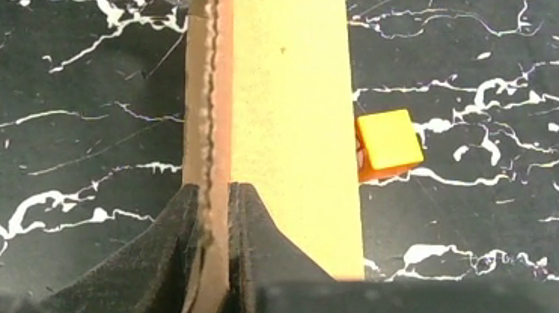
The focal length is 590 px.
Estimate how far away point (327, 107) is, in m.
0.221
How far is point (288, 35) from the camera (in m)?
0.227
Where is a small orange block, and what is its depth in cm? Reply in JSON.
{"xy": [387, 143], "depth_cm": 29.6}
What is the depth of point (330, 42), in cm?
22.9
